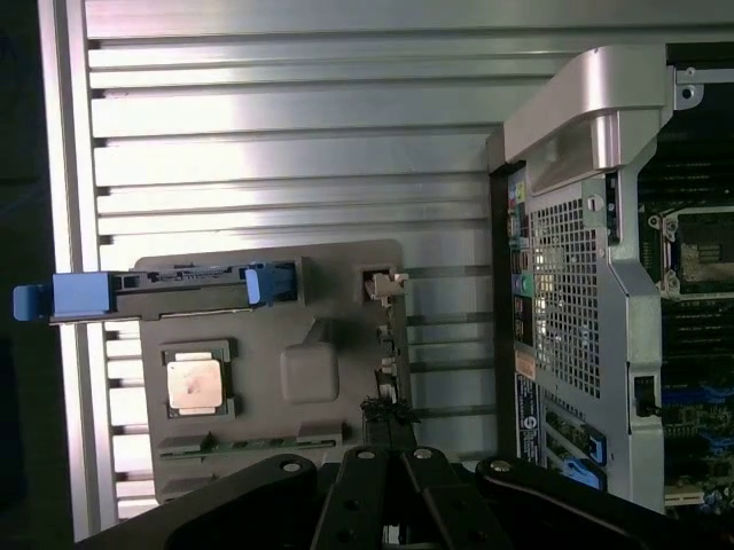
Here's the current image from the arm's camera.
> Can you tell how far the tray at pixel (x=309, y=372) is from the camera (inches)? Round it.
9 in.
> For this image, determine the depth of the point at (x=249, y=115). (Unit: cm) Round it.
37 cm.
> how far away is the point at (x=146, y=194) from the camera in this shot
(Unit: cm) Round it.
37 cm.
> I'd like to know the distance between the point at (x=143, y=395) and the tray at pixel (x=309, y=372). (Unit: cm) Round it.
22 cm.
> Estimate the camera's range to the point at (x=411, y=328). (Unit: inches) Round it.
15 in.
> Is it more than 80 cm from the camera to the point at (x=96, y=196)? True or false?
False.
